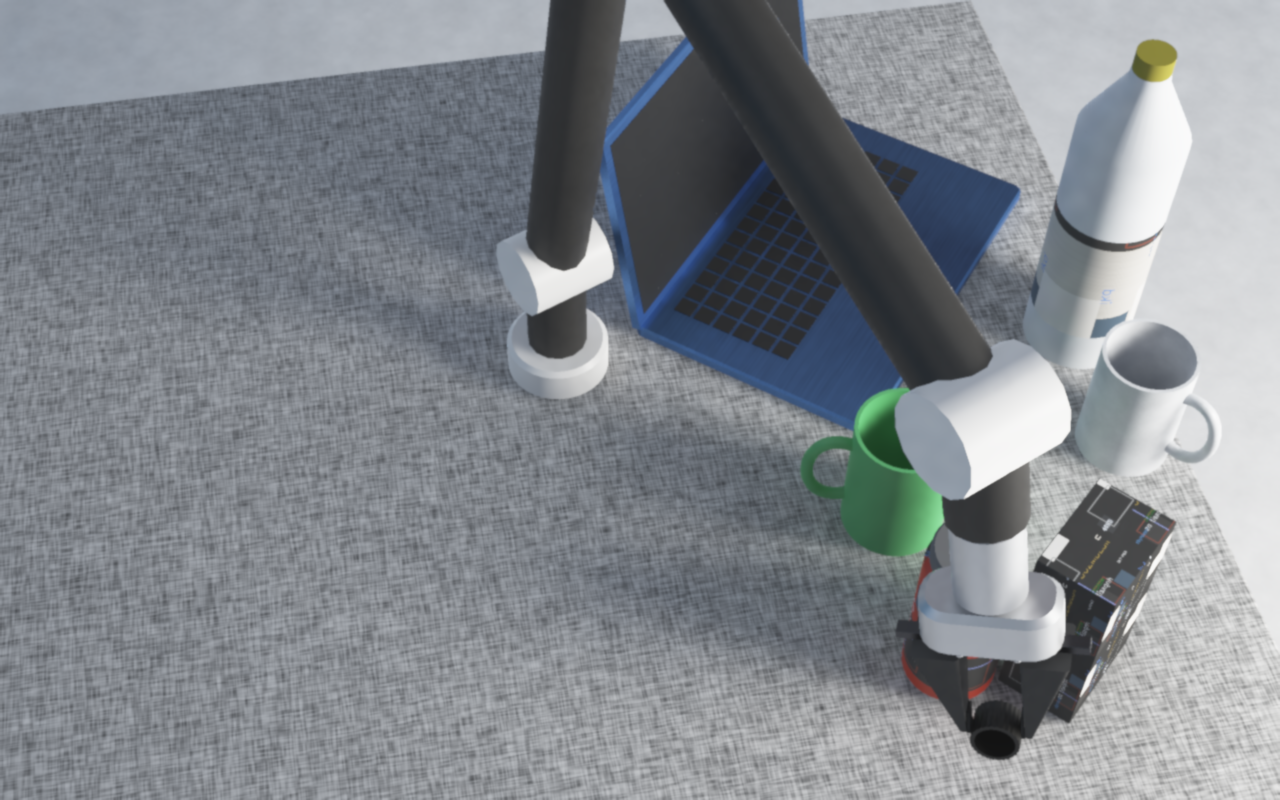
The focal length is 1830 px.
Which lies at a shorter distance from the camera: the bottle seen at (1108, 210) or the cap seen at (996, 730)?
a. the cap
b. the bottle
a. the cap
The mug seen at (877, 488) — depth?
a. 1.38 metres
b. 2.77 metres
a. 1.38 metres
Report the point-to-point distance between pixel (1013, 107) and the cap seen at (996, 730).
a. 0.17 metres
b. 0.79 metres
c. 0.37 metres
b. 0.79 metres
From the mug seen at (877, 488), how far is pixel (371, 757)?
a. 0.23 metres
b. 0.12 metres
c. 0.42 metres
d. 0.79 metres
c. 0.42 metres
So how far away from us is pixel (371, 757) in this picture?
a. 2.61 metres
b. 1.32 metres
b. 1.32 metres
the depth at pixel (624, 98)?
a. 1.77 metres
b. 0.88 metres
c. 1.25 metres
a. 1.77 metres
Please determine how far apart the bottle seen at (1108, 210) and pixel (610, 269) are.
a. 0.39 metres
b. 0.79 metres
a. 0.39 metres
